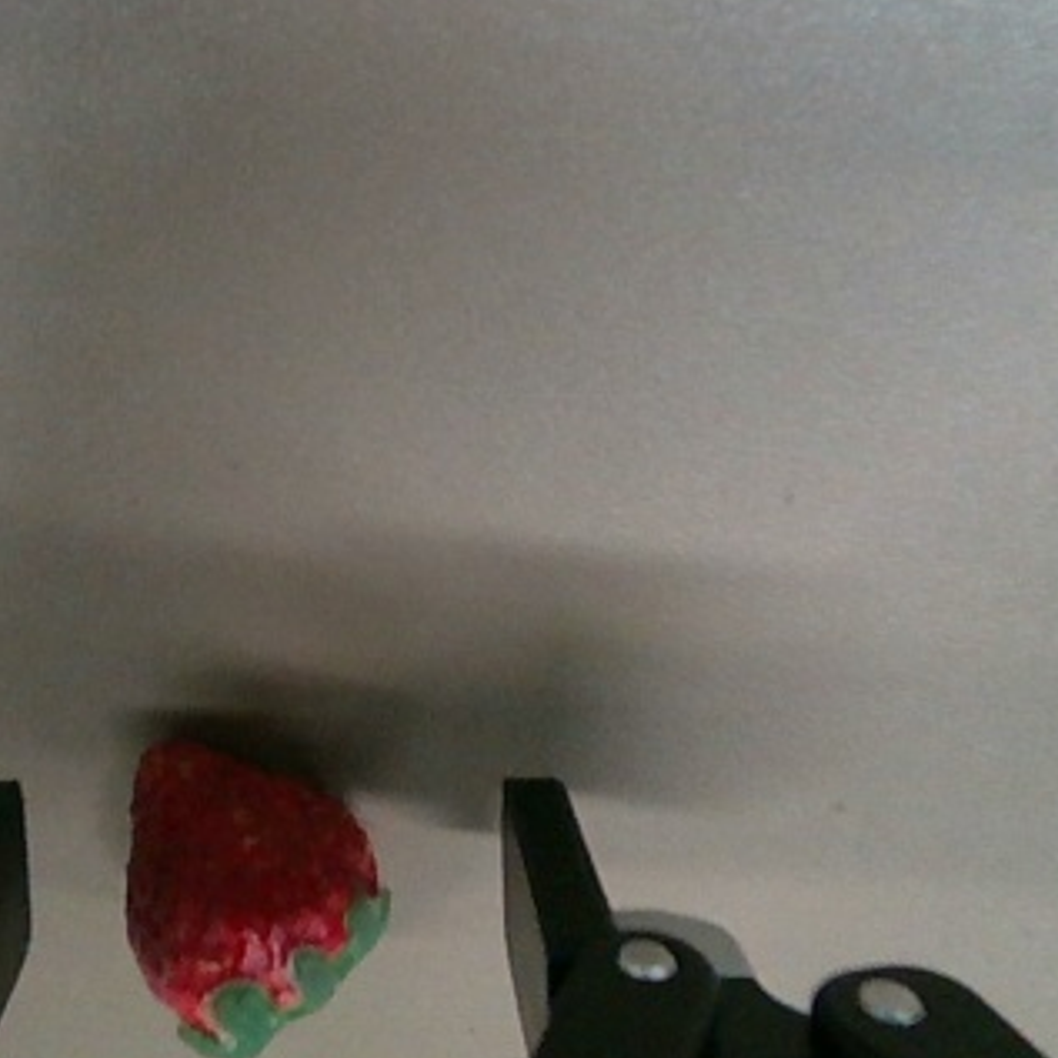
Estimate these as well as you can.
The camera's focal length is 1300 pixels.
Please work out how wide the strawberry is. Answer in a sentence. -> From the image, the width of the strawberry is estimated at 0.029 m.
